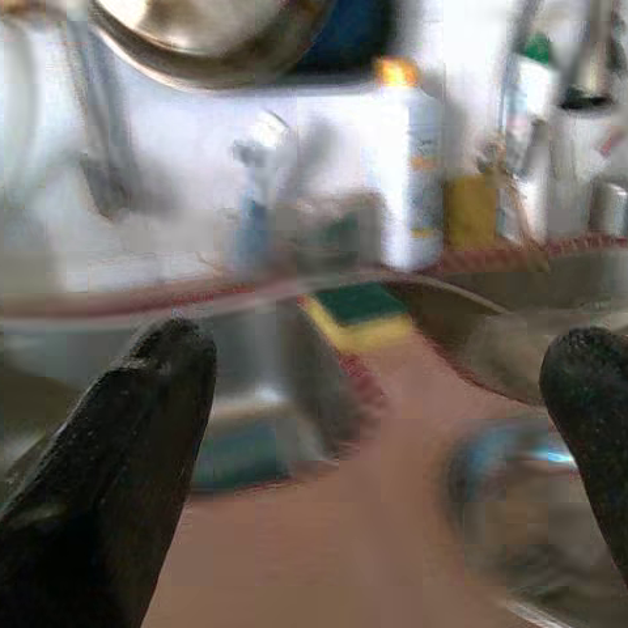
the white bottle measured length	22.5 centimetres.
object width the white bottle	7.4 centimetres.
distance from camera to the white bottle	54.9 centimetres.
